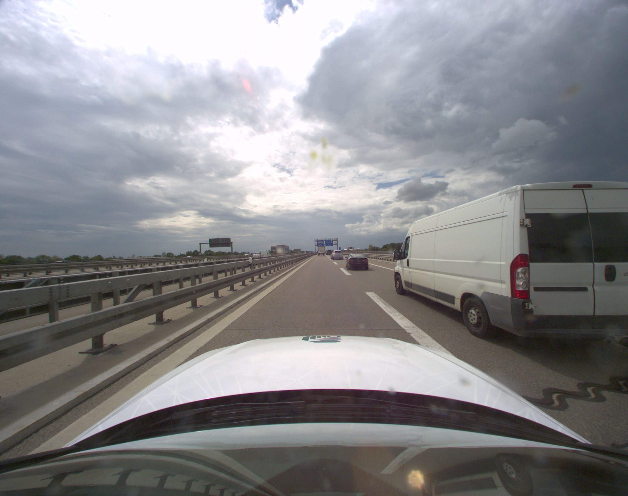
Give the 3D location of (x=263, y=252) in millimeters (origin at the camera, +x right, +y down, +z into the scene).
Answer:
(-13044, 1316, 55960)

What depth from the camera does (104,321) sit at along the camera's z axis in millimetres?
3285

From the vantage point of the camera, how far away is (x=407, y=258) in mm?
7177

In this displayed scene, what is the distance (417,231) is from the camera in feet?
21.8

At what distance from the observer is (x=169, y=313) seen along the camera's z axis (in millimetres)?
5608

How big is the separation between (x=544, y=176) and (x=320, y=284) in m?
8.61

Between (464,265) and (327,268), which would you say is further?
(327,268)

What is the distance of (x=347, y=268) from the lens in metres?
19.6

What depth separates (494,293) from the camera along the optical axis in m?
3.56

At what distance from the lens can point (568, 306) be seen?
2.60 metres

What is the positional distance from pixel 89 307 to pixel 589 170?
22.4 feet

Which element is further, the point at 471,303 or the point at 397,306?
the point at 397,306

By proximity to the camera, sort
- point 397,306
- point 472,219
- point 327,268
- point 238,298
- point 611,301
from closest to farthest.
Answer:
1. point 611,301
2. point 472,219
3. point 397,306
4. point 238,298
5. point 327,268

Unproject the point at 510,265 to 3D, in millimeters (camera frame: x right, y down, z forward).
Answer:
(2681, 258, 3276)

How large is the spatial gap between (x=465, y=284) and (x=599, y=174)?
7.33ft

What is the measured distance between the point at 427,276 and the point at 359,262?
11.3 metres

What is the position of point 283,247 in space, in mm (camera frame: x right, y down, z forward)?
(-11744, 273, 79407)

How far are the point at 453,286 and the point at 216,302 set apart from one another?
6.05 m

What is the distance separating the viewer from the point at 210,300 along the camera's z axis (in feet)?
23.2

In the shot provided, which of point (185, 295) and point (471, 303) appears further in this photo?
point (185, 295)

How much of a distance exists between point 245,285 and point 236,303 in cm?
334

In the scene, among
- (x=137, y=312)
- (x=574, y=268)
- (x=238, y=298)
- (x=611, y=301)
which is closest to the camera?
(x=574, y=268)

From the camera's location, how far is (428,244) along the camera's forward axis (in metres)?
5.80
